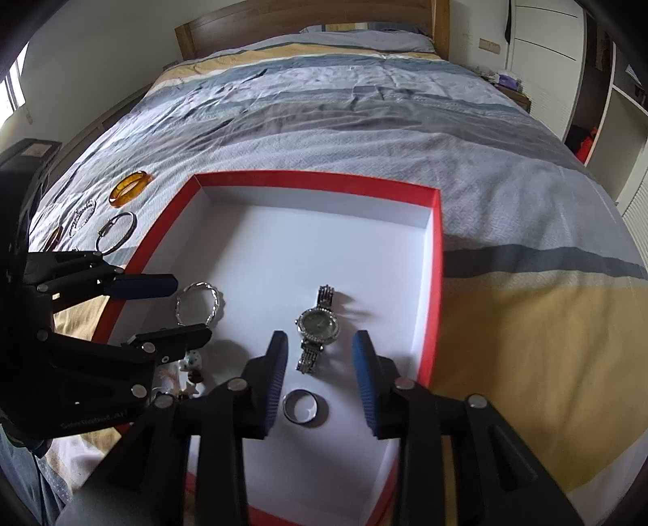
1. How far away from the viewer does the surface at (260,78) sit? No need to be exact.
589 millimeters
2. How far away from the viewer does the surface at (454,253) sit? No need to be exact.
158 millimeters
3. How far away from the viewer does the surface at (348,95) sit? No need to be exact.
375 millimeters
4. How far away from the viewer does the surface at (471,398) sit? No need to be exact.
65 millimeters
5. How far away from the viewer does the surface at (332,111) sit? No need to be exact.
321 millimeters
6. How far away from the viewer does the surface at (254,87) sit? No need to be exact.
516 millimeters
